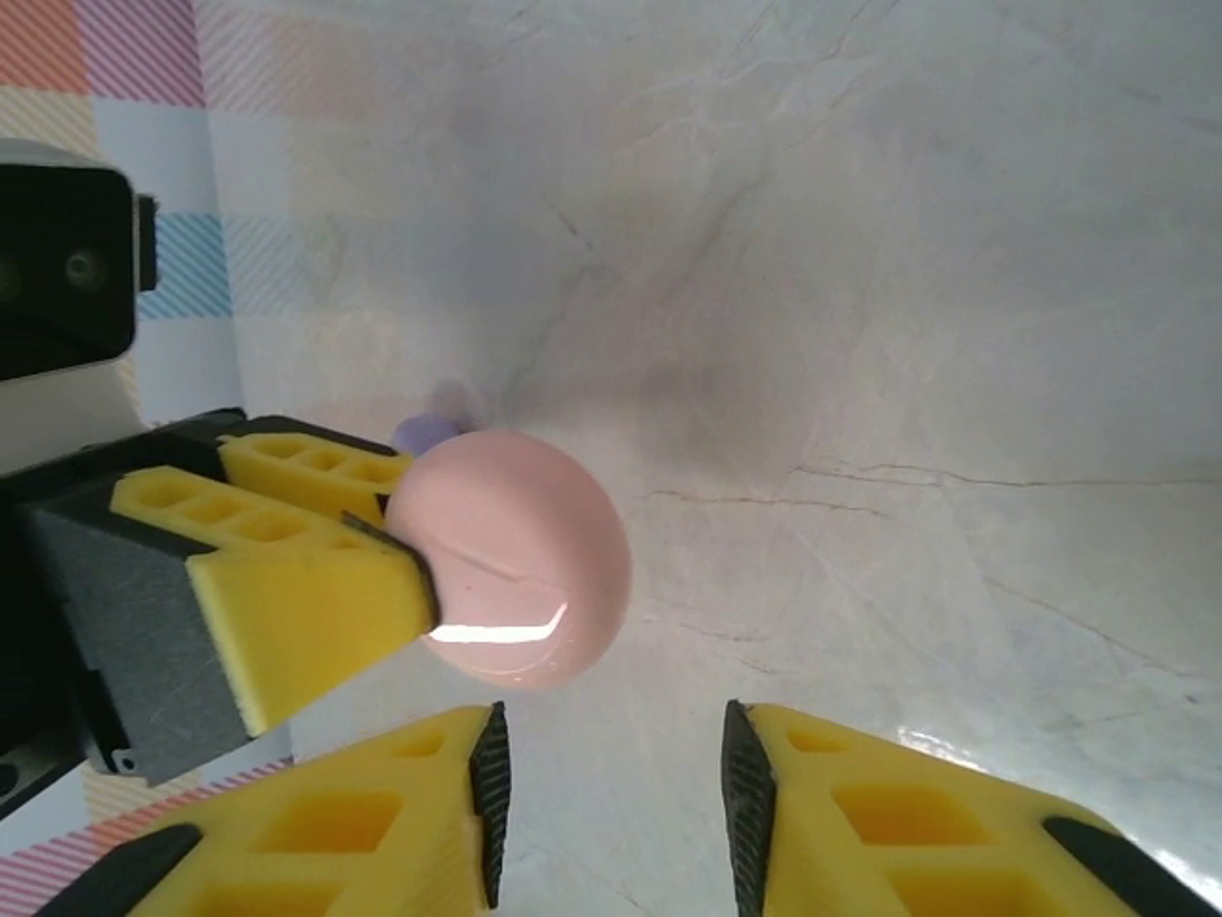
How wide should I open the fingers to get around the case, in cm?
3.5 cm

depth of the case
Give it in cm.
12.8 cm

